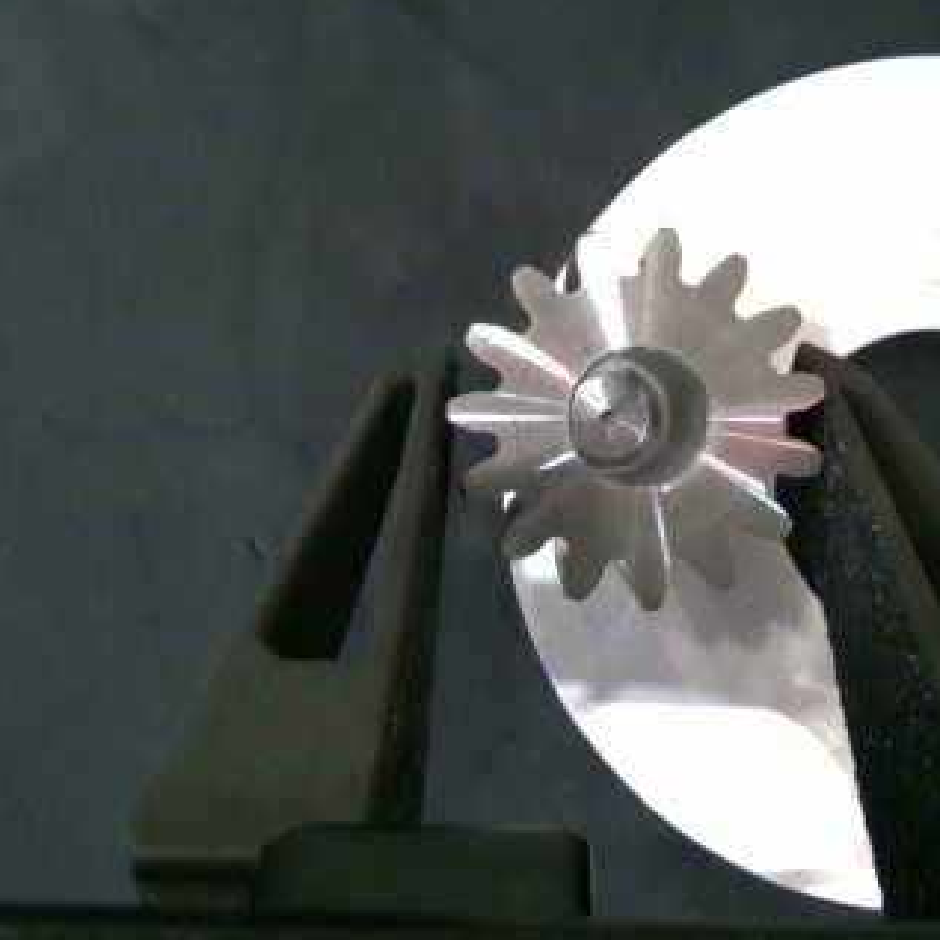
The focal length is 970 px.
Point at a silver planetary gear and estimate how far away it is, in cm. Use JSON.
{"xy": [636, 410], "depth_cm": 11.1}
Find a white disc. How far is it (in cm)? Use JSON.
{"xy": [867, 179], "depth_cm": 15.4}
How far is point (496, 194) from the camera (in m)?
0.16
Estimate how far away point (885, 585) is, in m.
0.09
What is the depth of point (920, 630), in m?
0.08
